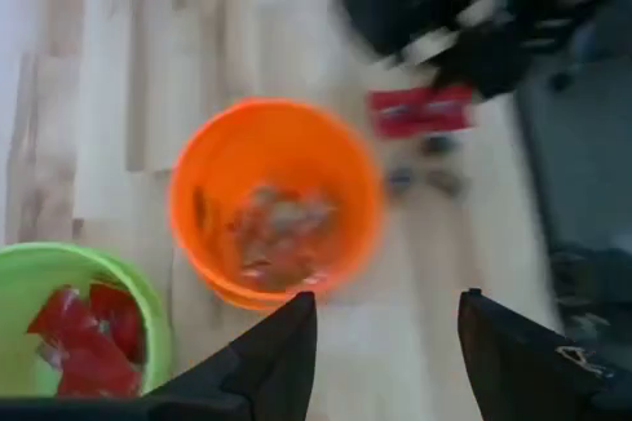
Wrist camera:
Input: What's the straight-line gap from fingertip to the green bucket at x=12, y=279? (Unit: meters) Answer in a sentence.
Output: The distance from the fingertips to the green bucket at x=12, y=279 is 0.298 m.
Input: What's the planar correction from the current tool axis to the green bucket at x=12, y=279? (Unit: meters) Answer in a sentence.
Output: The gripper should go 0.243 m to the left and 0.069 m down.
